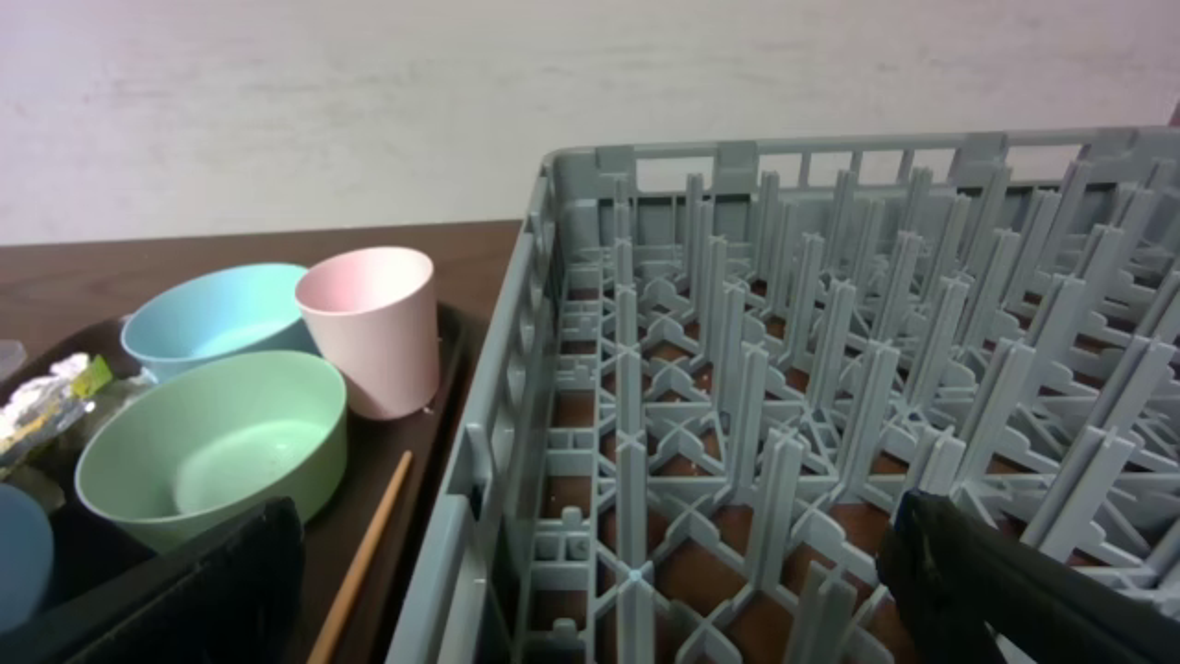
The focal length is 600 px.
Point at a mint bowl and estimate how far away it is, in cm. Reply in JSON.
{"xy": [211, 452], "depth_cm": 33.0}
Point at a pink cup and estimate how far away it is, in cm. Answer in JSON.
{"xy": [375, 331], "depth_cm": 30.9}
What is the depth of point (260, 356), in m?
0.334
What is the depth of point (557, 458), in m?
0.305
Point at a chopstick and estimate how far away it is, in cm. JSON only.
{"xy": [364, 554], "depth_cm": 27.3}
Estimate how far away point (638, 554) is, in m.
0.249
